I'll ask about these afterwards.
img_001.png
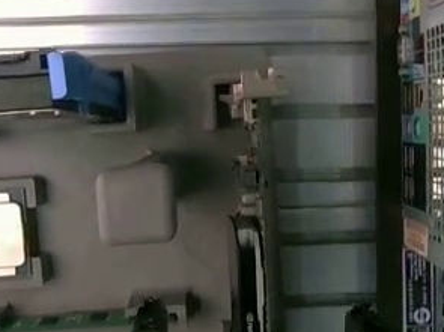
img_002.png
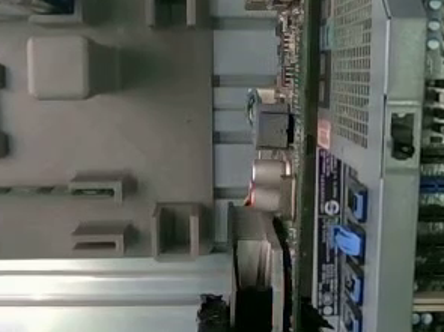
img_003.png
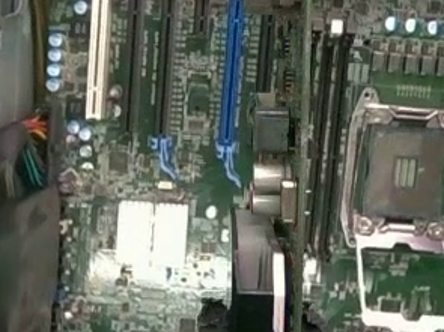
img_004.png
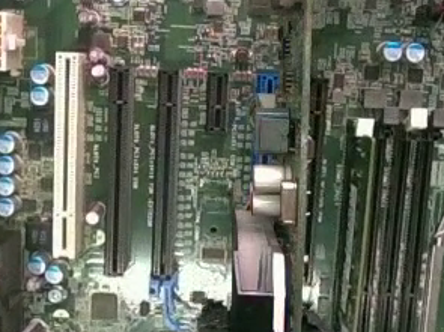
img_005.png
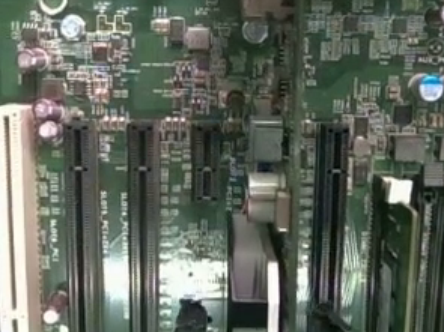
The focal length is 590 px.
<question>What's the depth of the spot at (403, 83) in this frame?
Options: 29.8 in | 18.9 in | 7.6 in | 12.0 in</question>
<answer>7.6 in</answer>
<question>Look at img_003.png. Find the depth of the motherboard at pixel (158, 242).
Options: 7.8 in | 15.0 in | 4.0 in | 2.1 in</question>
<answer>15.0 in</answer>
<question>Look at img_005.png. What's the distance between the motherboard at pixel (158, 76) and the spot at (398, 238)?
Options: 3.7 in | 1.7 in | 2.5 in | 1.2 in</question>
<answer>3.7 in</answer>
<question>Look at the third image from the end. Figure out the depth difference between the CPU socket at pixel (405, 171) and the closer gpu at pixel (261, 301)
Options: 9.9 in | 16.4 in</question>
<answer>9.9 in</answer>
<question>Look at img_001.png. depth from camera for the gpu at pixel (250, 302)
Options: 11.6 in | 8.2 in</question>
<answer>11.6 in</answer>
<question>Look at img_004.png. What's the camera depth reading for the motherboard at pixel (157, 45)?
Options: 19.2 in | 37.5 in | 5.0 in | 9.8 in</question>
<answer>9.8 in</answer>
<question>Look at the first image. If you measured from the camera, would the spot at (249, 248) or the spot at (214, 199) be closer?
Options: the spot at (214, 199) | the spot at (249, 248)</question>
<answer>the spot at (249, 248)</answer>
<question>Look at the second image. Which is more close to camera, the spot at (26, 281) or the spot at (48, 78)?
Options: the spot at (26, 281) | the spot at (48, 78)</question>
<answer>the spot at (48, 78)</answer>
